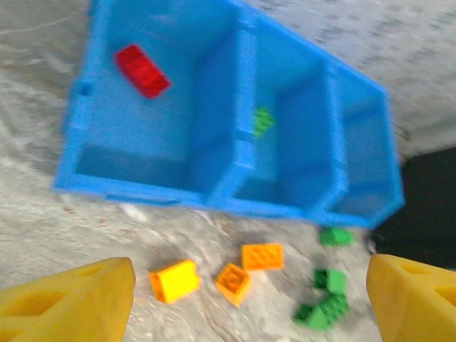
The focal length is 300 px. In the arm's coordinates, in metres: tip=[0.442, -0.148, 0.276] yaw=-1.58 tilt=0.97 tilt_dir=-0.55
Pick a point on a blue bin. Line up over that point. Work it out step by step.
Blue bin: at (183, 149)
Spot straight below the gripper: (92, 266)
Offset right in the picture ≈ 0.084 m
Offset up in the picture ≈ 0.142 m
Picture right, in the arm's axes = (cos(yaw), sin(yaw)) = (cos(-1.58), sin(-1.58)) = (-0.009, -1.000)
Picture up, in the arm's axes = (-sin(yaw), cos(yaw)) = (1.000, -0.009)
Move = offset right × picture right + offset up × picture up = 0.084 × (-0.009, -1.000) + 0.142 × (1.000, -0.009) = (0.141, -0.085) m
New position = tip + move = (0.442, -0.148) + (0.141, -0.085) = (0.583, -0.233) m
Length of the move = √(0.141² + (-0.085)²) = 0.165 m
Lined up before moving (within 0.02 m)? 0.165 ≥ 0.02, so no
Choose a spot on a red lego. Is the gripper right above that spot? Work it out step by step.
Red lego: at (141, 72)
Spot straight below the gripper: (92, 266)
Offset right in the picture ≈ 0.013 m
Offset up in the picture ≈ 0.216 m
Picture right, in the arm's axes = (cos(yaw), sin(yaw)) = (cos(-1.58), sin(-1.58)) = (-0.009, -1.000)
Picture up, in the arm's axes = (-sin(yaw), cos(yaw)) = (1.000, -0.009)
Move = offset right × picture right + offset up × picture up = 0.013 × (-0.009, -1.000) + 0.216 × (1.000, -0.009) = (0.216, -0.015) m
New position = tip + move = (0.442, -0.148) + (0.216, -0.015) = (0.658, -0.163) m
Length of the move = √(0.216² + (-0.015)²) = 0.217 m
Lined up (within 0.02 m)? 0.217 ≥ 0.02, so no
